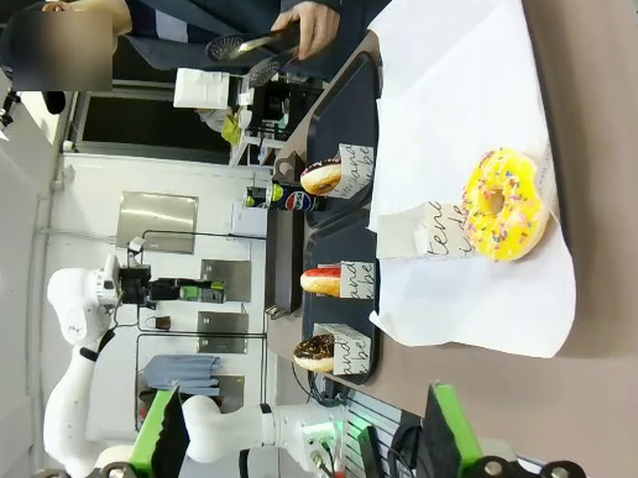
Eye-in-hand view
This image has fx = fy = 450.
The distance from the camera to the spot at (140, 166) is 387 cm.
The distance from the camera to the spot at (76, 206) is 362 cm.
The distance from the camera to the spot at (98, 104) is 385 cm.
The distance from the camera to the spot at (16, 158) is 293 cm.
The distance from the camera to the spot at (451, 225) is 41 cm.
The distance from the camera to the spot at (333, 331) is 68 cm.
